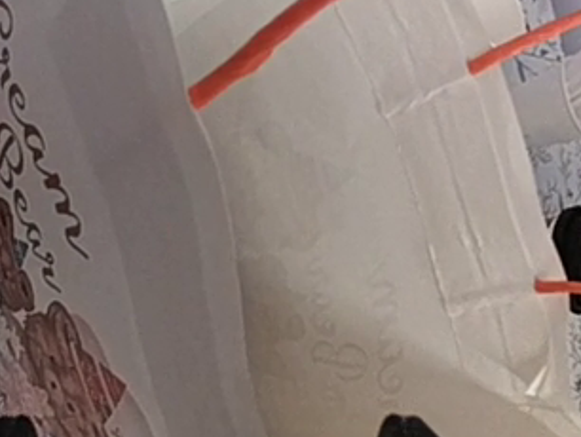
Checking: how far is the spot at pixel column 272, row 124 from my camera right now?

The depth is 0.221 meters.

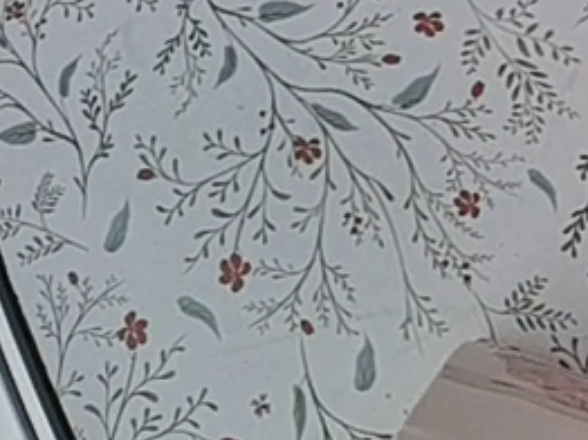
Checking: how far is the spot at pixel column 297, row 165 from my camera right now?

The depth is 0.399 meters.

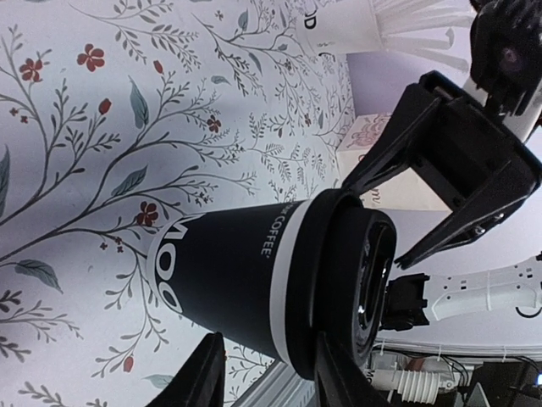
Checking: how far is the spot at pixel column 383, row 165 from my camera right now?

The depth is 0.149 meters.

